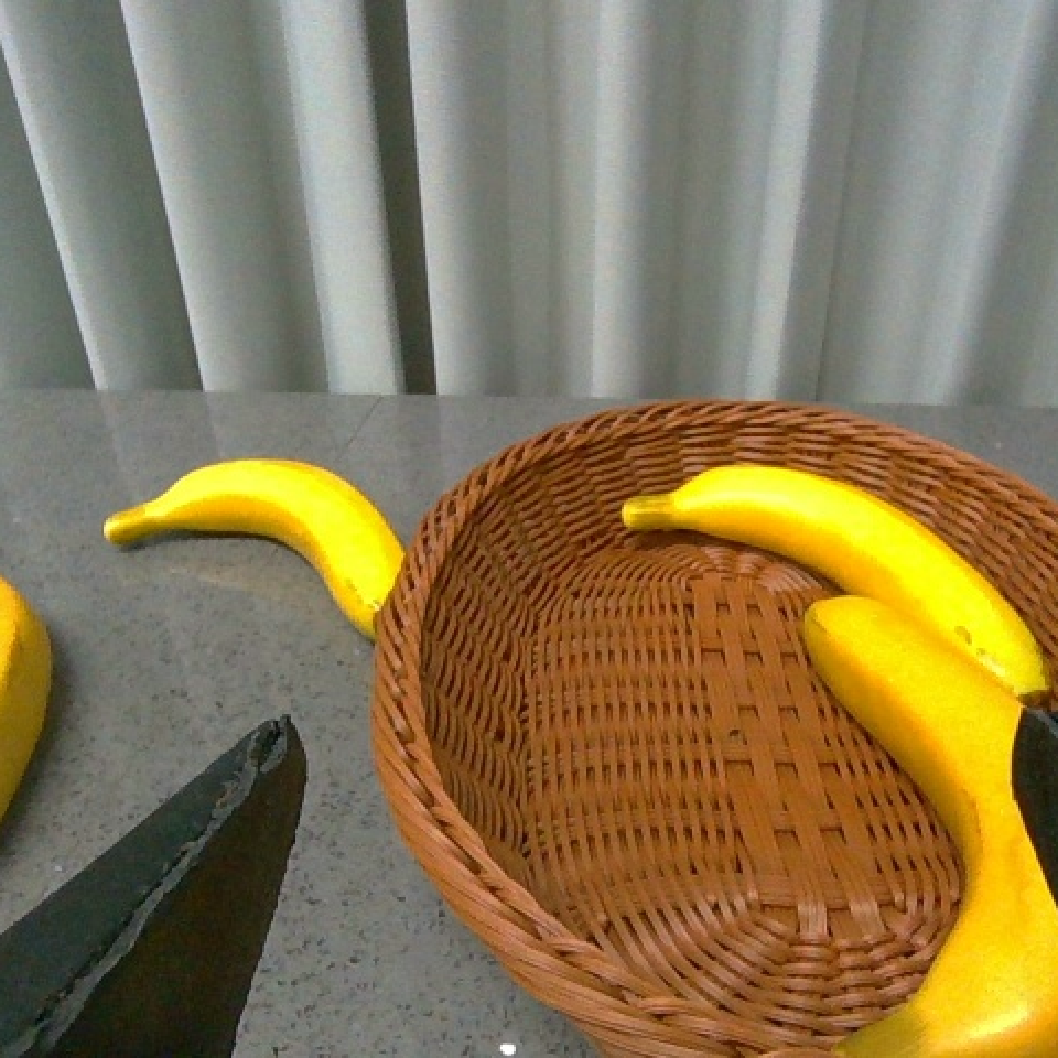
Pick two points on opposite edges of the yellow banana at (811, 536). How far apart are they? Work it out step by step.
Actual size: about 16.0 cm
Opposite edges: (686, 483), (1028, 630)
Apparent size = sqrt((1028 - 686)^2 + (630 - 483)^2) = 372 px
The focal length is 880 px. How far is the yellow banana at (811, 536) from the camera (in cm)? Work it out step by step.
Distance from the camera = focal length * actual size / apparent size = 880 * 16.0 / 372 = 37.8 cm
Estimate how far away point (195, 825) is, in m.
0.082
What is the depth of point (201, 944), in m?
0.081
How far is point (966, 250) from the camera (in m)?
0.586
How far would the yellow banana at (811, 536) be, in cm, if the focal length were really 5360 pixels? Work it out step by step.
Distance from the camera = focal length * actual size / apparent size = 5360 * 16.0 / 372 = 230.5 cm
